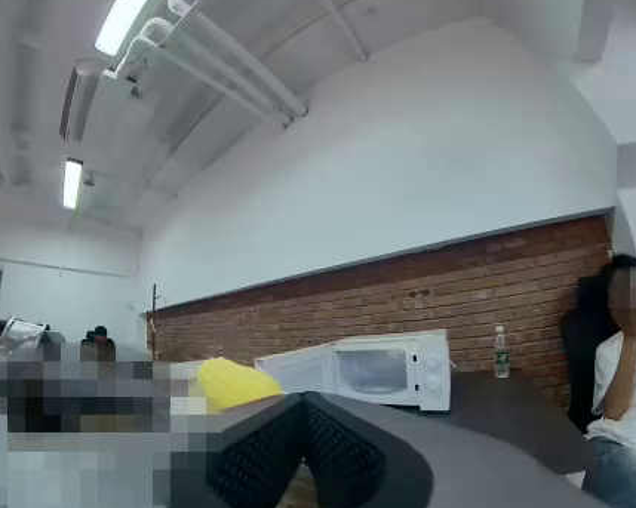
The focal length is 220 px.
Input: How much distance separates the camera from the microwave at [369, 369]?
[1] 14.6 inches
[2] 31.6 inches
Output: [2] 31.6 inches
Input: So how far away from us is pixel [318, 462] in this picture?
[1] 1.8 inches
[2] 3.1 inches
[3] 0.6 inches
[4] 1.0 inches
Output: [2] 3.1 inches
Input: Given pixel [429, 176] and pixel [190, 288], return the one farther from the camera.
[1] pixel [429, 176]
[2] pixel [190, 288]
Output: [2] pixel [190, 288]
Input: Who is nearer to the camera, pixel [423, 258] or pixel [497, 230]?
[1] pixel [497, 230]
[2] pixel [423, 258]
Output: [1] pixel [497, 230]
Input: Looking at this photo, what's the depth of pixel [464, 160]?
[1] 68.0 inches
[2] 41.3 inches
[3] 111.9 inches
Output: [2] 41.3 inches
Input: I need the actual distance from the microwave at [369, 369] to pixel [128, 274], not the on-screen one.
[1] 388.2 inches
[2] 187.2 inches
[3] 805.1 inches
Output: [2] 187.2 inches
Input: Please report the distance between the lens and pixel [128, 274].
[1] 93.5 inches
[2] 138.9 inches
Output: [2] 138.9 inches
